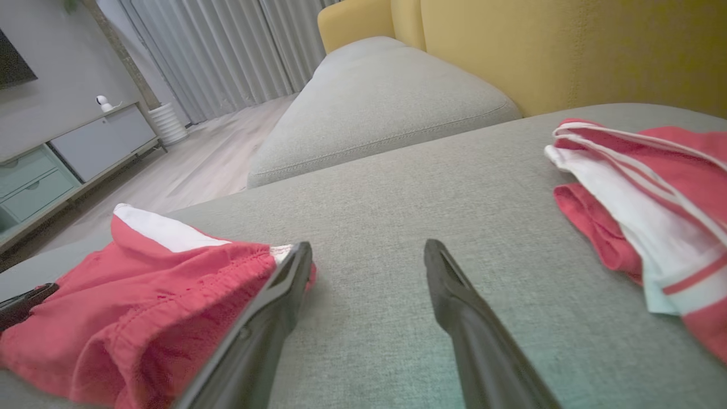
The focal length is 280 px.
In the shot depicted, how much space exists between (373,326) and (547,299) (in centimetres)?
8.9

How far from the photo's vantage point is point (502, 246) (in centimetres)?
17.1

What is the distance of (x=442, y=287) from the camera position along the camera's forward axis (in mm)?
84

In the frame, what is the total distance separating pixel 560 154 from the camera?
18.9 cm

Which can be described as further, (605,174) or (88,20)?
(88,20)

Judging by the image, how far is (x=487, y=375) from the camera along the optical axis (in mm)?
60

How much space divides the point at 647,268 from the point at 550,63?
0.441 m

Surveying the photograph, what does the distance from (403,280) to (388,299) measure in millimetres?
16

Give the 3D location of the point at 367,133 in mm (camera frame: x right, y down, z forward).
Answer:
(7, -171, 509)

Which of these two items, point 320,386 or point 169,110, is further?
point 169,110

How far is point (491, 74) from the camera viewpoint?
2.057ft

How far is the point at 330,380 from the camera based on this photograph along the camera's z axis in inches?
5.32

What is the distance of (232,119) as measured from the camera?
305.3cm

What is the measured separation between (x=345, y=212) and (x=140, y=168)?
9.733 feet

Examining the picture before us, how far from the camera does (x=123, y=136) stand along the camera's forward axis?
2187 millimetres

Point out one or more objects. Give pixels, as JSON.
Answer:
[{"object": "shorts", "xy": [141, 307]}]

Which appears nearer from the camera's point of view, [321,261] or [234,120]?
[321,261]

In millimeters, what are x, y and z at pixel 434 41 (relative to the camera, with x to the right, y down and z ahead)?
(282, -743, 1105)
